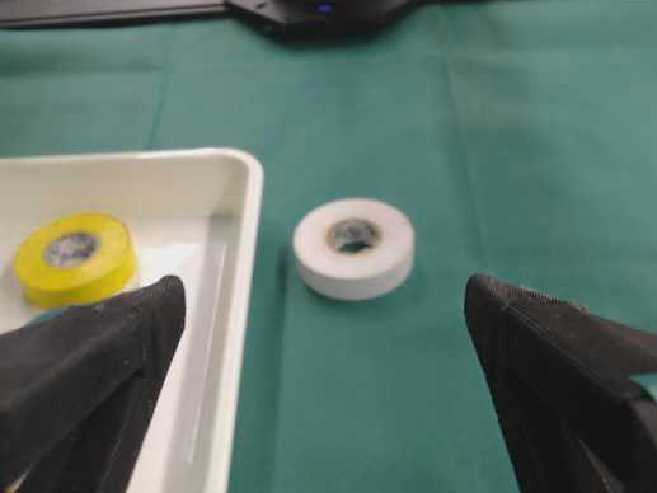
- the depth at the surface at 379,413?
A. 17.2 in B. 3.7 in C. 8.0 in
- A.
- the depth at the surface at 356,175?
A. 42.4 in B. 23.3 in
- B.
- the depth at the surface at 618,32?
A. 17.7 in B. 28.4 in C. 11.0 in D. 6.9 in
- B.
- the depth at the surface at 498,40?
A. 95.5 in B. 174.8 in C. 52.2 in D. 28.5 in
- D.
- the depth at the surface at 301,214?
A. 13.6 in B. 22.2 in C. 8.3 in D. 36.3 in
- B.
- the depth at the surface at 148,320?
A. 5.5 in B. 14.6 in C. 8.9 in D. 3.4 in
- A.
